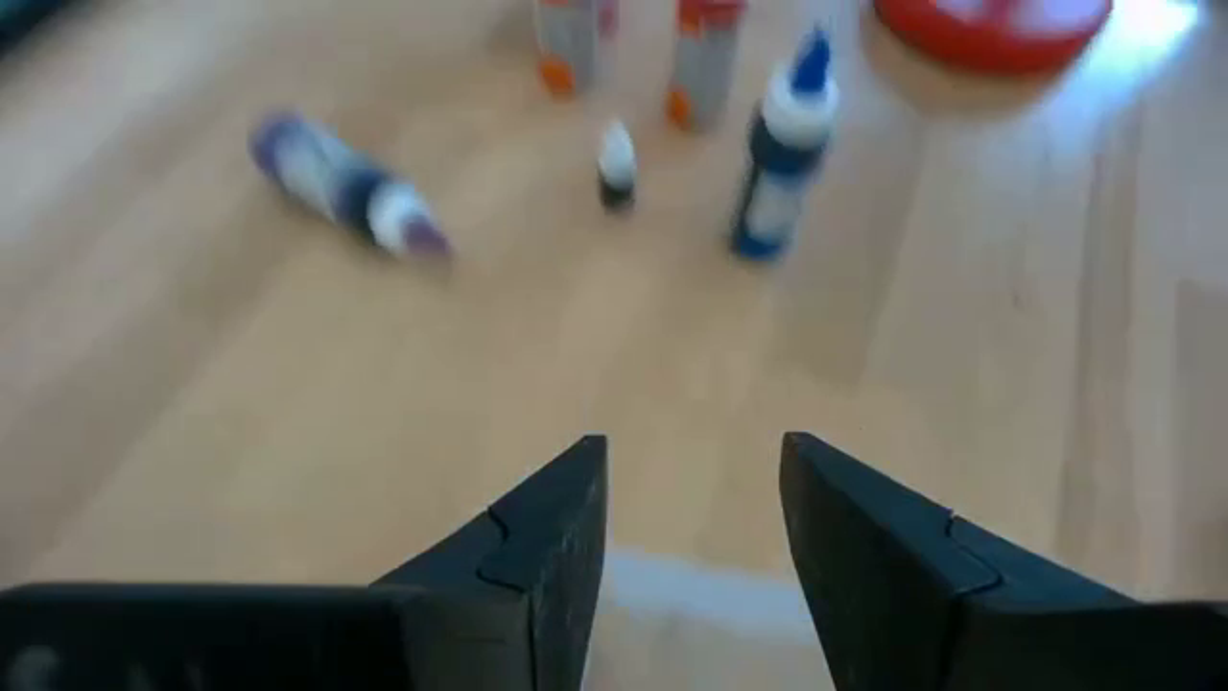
Relative to the camera, the white cap at (616, 162) sits at a depth of three hundred five millimetres.
In this image, the depth of the small blue bottle at (791, 131) is roughly two hundred forty-eight millimetres.
Width-wise, the purple bottle at (317, 169) comes in at thirty-four millimetres.
In camera coordinates, the purple bottle at (317, 169) has a depth of two hundred ninety-nine millimetres.
